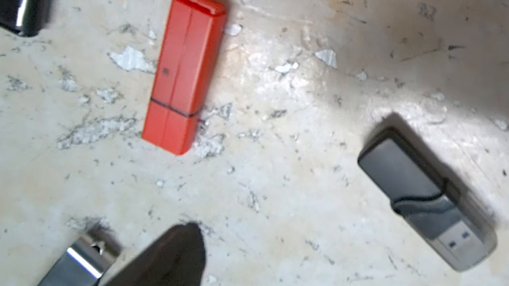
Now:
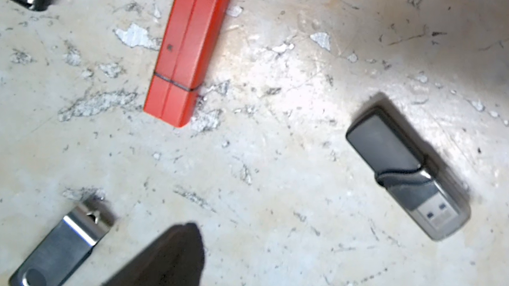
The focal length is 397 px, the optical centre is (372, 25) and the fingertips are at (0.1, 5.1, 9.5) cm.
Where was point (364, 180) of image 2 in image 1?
[379, 207]
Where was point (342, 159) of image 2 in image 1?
[355, 184]
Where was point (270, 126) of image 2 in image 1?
[277, 150]
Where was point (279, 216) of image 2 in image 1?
[290, 245]
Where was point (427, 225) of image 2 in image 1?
[449, 255]
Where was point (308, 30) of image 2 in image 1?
[313, 47]
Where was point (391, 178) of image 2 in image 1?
[408, 205]
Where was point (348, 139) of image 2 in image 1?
[360, 164]
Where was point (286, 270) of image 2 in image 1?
out of view
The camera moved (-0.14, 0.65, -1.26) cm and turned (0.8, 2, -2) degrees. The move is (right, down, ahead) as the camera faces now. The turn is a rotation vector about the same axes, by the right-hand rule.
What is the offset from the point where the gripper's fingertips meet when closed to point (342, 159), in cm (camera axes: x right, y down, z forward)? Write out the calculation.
Match in image 1: (355, 184)
Lens distortion: small
Corrected for the turn = (355, 184) rotated by (-0.8, -2, 2) degrees = (335, 190)
Shift in y = 190 - 159 = 31 px
Pixels from centre = 190 - 25 = 165 px
Depth = (focal length * move down - pixels from centre * move ahead) / shift = (397 * 0.65 - 165 * (-1.26)) / 31 = (258.05 - (-207.9)) / 31 = 465.95 / 31 = 15.0 cm
Right of the camera: about -1.1 cm
Down from the camera: about 4.7 cm
Offset = (right, down, depth) - fingertips = (-1.1, 4.7, 15.0) - (0.1, 5.1, 9.5) = (-1.2, -0.4, 5.5) cm
Between the fingers? no
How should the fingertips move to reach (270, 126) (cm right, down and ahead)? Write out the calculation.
Match in image 1: (277, 150)
Lens distortion: small
Corrected for the turn = (277, 150) rotated by (-0.8, -2, 2) degrees = (257, 154)
Shift in y = 154 - 126 = 28 px
Pixels from centre = 154 - 25 = 129 px
Depth = (focal length * move down - pixels from centre * move ahead) / shift = (397 * 0.65 - 129 * (-1.26)) / 28 = (258.05 - (-162.54)) / 28 = 420.59 / 28 = 15.0 cm
Right of the camera: about -3.8 cm
Down from the camera: about 3.6 cm
Offset = (right, down, depth) - fingertips = (-3.8, 3.6, 15.0) - (0.1, 5.1, 9.5) = (-3.9, -1.5, 5.5) cm
Between the fingers? no
